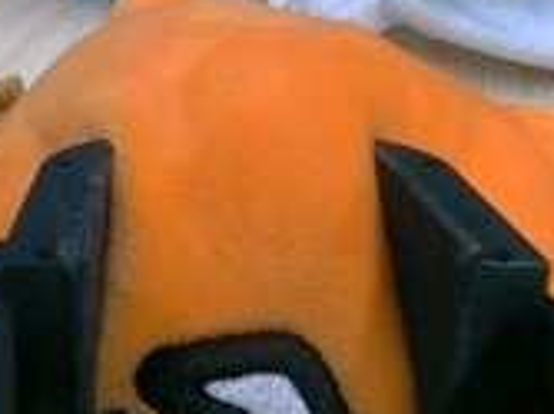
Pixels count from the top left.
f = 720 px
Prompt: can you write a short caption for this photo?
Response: a close-up of a fuzzy orange item between two dark gripper fingers.

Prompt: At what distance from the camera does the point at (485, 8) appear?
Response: Around 10.0in.

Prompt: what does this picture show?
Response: a soft orange object with a black and white patch sits between two dark gripper jaws, with some white material behind it.

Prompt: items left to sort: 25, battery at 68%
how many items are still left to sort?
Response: there are 25 items left to sort.

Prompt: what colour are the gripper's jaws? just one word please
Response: black

